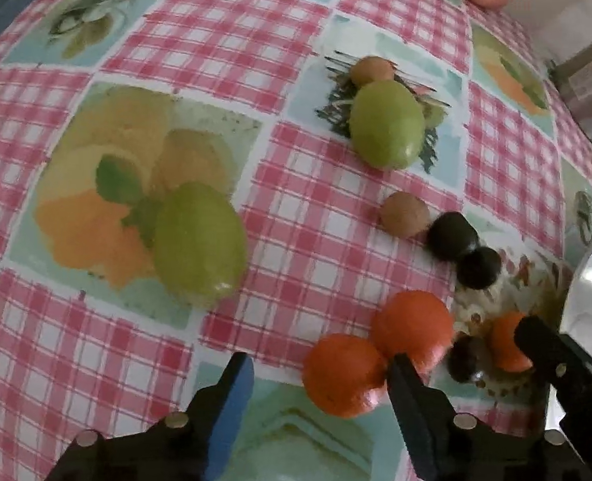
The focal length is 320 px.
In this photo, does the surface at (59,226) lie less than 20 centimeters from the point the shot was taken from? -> yes
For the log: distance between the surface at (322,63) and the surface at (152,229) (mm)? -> 145 millimeters
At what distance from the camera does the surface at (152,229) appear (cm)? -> 14.0 centimeters
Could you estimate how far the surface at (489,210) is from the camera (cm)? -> 18.5 centimeters
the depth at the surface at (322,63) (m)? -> 0.184 meters
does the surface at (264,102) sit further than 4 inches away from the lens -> yes
